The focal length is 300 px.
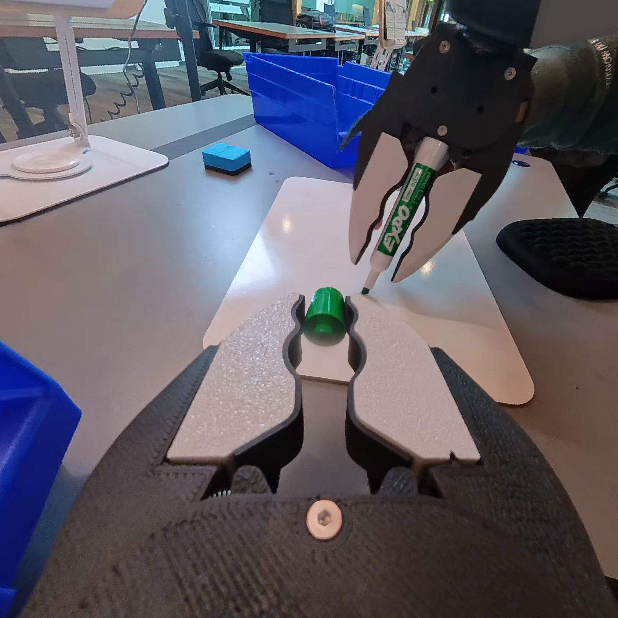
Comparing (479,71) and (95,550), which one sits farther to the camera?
(479,71)

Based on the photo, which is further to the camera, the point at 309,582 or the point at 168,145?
the point at 168,145

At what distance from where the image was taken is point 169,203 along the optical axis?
344 millimetres

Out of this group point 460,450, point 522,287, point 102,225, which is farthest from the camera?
point 102,225

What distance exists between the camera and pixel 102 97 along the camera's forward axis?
9.474ft

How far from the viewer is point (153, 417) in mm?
73

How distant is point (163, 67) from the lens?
458.8 cm

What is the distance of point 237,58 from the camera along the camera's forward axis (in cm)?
338.9

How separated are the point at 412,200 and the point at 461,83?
0.068 meters

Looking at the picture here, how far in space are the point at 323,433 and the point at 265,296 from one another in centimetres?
12.0

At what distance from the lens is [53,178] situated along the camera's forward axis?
35.0cm

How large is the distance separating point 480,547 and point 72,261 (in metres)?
0.320

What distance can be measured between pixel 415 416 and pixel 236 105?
31.90 inches

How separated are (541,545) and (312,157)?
52.6 centimetres

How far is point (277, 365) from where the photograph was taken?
0.087m

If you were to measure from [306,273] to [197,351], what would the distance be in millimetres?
116

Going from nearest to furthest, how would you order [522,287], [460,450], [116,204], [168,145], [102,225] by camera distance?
[460,450] → [522,287] → [102,225] → [116,204] → [168,145]

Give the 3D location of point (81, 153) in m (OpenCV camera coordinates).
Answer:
(-0.289, -0.197, 0.404)

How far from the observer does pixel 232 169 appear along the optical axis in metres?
0.409

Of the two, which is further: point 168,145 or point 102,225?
point 168,145

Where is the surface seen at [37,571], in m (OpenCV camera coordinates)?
(-0.107, 0.105, 0.121)

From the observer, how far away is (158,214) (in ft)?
1.065

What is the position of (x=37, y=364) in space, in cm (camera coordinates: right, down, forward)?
(-16.3, 3.5, 18.9)
